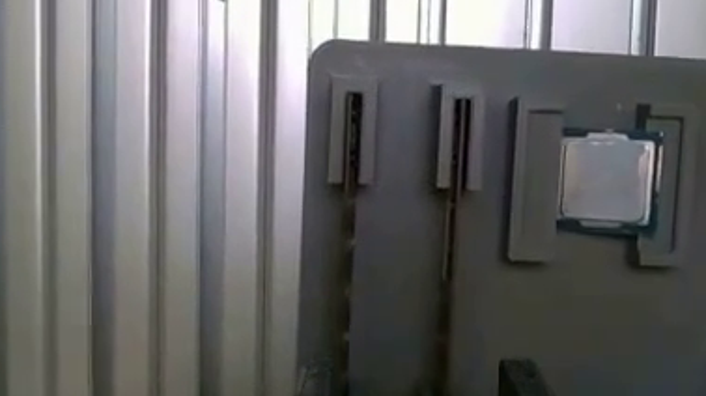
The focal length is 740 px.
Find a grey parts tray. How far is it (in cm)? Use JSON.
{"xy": [432, 142], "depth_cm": 26.3}
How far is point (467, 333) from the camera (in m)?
0.270
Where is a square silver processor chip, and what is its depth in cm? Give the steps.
Pixel: (607, 167)
Endpoints: (605, 229), (612, 132)
Span in the image = √((612 - 605)² + (229 - 132)²) = 97 px
Actual span ≈ 3.4 cm
Distance from the camera = focal length · actual span / span in the image = 740 · 3.4 / 97 = 25.9 cm
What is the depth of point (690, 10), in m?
0.272
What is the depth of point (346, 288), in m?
0.268
